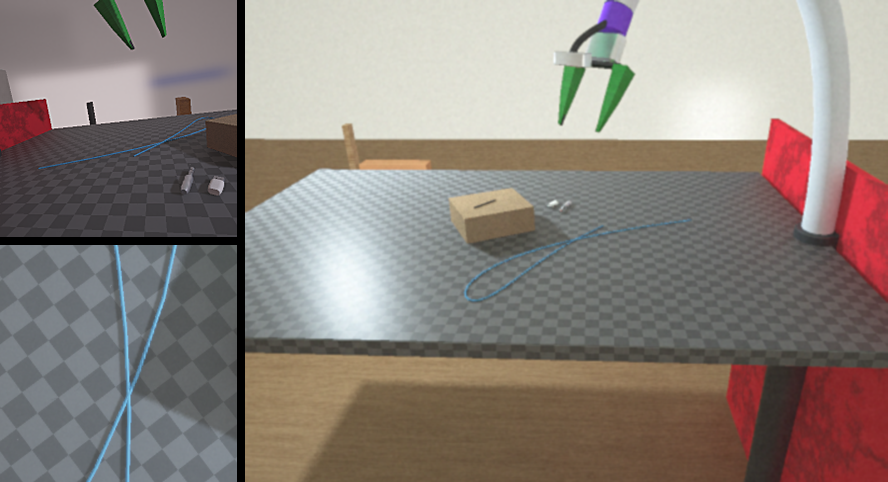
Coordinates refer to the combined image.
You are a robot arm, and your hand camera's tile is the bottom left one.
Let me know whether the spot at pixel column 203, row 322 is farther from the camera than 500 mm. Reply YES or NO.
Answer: NO.
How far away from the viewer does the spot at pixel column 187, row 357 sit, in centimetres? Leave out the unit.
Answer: 34.8
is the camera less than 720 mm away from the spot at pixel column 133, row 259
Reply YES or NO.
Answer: YES.
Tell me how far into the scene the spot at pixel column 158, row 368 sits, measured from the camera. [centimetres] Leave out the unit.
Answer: 34.8
